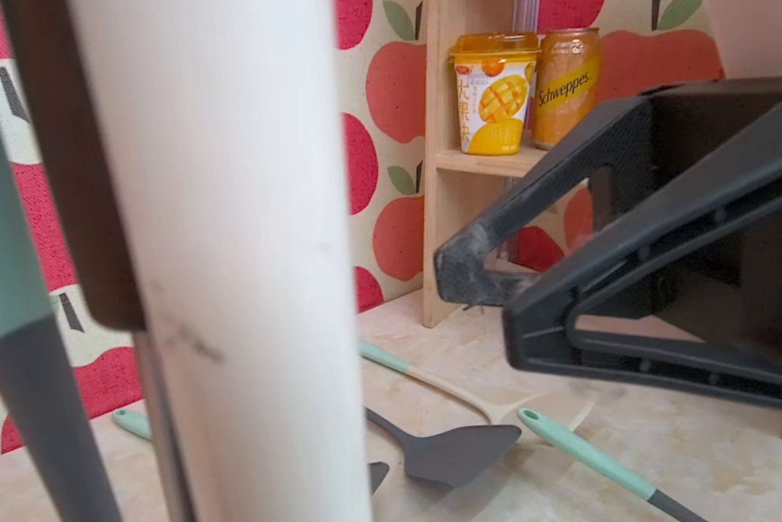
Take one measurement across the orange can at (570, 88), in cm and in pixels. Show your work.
Physical size ≈ 6.3 cm
Edges: (536, 84), (597, 91)
Size in pixels = sqrt((597 - 536)^2 + (91 - 84)^2) = 61 px
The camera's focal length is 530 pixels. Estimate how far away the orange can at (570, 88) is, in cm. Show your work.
Depth = focal length * physical size / size in pixels = 530 * 6.3 / 61 = 54.7 cm
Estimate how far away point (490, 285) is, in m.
0.135
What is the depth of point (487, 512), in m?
0.425
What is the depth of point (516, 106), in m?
0.564
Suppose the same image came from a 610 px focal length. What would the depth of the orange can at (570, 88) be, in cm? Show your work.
Depth = focal length * physical size / size in pixels = 610 * 6.3 / 61 = 63.0 cm
